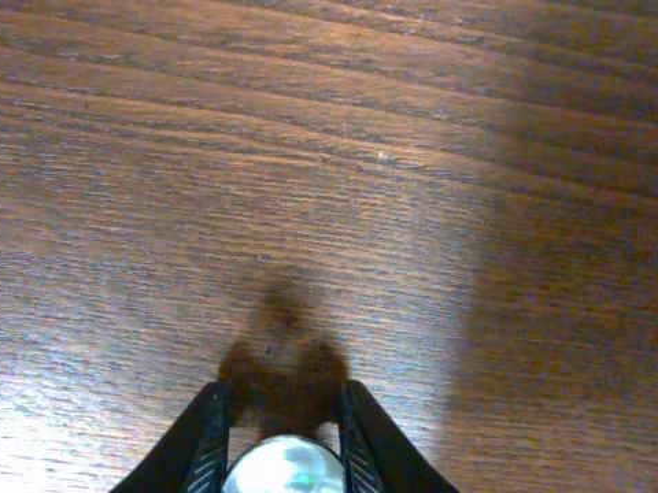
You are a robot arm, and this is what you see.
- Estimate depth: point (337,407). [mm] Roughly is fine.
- Looks like 99 millimeters.
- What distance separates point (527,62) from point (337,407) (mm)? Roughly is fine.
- Straight line: 80 millimeters.
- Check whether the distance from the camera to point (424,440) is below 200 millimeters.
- yes
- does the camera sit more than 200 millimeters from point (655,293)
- no
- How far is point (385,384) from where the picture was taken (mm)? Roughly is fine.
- 99 millimeters.
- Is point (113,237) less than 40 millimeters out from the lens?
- no
